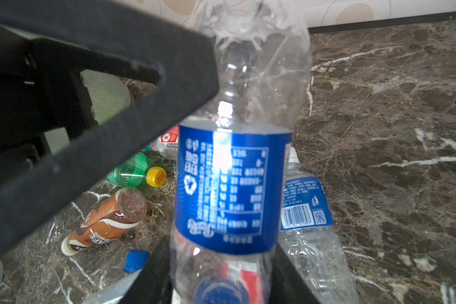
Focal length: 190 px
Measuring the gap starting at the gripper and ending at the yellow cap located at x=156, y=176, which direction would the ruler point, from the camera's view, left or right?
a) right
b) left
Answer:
b)
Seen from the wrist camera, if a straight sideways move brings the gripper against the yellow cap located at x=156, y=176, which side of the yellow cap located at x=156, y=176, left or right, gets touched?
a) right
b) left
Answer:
a)
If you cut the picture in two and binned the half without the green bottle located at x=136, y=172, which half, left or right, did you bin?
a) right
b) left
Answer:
a)
